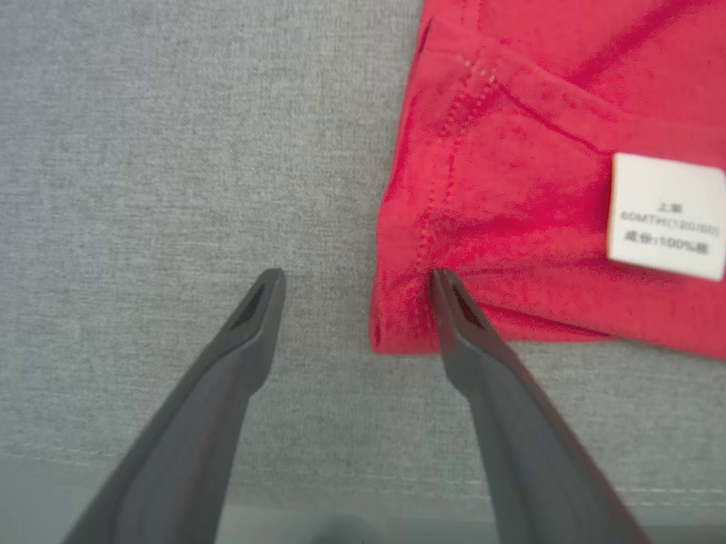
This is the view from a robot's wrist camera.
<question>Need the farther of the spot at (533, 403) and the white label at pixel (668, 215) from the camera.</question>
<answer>The more distant is the white label at pixel (668, 215).</answer>
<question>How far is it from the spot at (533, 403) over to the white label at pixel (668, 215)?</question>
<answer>About 6.7 cm.</answer>
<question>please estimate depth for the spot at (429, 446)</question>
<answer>11.9 cm from the camera.</answer>
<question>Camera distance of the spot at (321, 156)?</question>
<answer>Estimated at 11.1 cm.</answer>
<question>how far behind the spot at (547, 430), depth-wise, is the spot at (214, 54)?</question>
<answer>Just about 4.9 cm.</answer>
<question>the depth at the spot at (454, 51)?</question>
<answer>10.3 cm, roughly.</answer>
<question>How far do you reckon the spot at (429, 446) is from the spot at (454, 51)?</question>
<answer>Around 11.9 cm.</answer>
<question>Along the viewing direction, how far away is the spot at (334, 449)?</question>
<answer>Roughly 11.9 cm.</answer>
